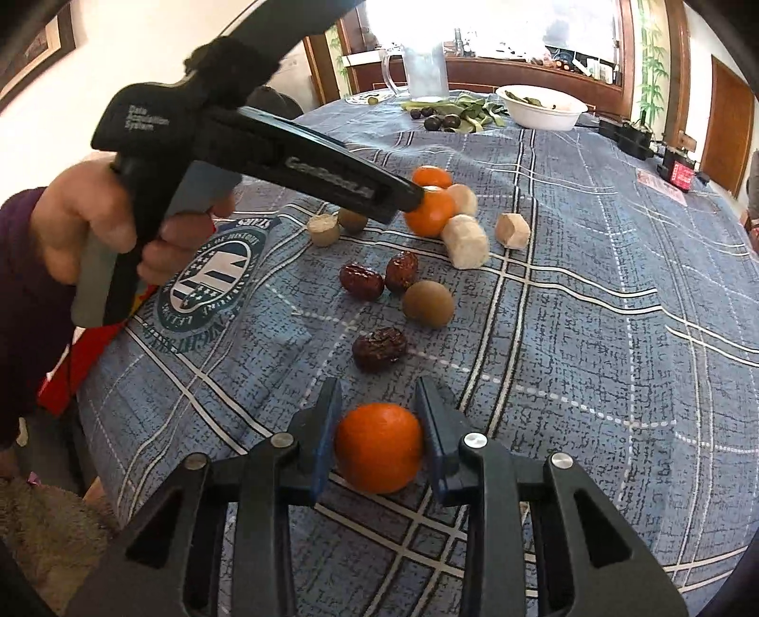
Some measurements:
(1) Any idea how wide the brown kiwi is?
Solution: 2.6cm.
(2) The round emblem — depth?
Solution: 20.9cm.
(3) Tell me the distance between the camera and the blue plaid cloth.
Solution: 13.5cm.
